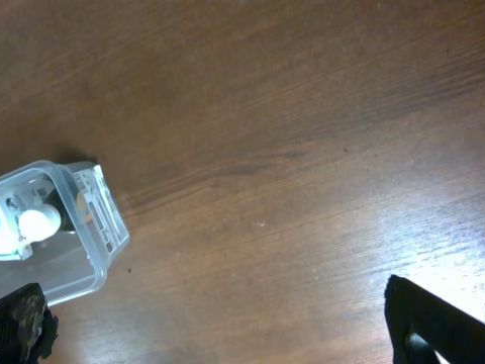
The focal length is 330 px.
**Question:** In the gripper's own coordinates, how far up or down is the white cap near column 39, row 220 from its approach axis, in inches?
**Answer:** Go 3.1 inches down.

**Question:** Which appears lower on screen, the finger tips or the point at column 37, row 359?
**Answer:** The point at column 37, row 359 is lower in the 2D image.

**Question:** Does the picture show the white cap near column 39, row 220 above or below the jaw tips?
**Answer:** In the picture, the white cap near column 39, row 220 is above the jaw tips.

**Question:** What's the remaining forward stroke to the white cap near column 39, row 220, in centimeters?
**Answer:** It's 17.3 centimeters.

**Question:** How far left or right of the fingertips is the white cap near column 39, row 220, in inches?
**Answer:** Roughly 5.6 inches left.

